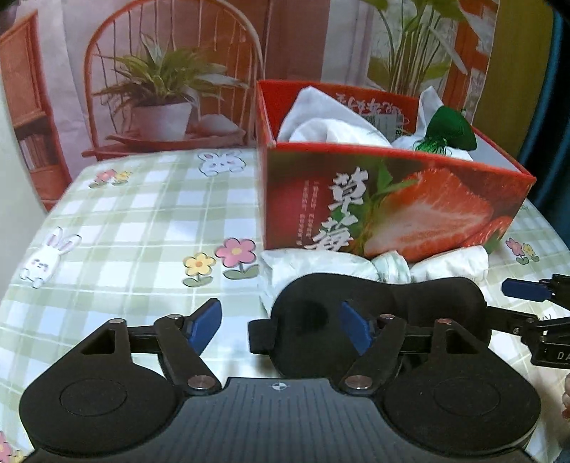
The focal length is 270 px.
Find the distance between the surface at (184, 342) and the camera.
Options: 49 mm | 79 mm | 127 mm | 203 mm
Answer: 79 mm
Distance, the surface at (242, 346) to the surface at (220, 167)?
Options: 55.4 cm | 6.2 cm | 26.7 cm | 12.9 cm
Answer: 26.7 cm
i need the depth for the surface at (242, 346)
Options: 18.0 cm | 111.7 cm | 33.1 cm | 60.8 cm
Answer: 18.0 cm
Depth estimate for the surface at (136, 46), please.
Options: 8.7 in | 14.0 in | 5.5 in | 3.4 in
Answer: 14.0 in
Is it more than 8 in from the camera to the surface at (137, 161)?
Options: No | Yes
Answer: Yes
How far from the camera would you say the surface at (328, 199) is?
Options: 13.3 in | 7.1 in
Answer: 7.1 in
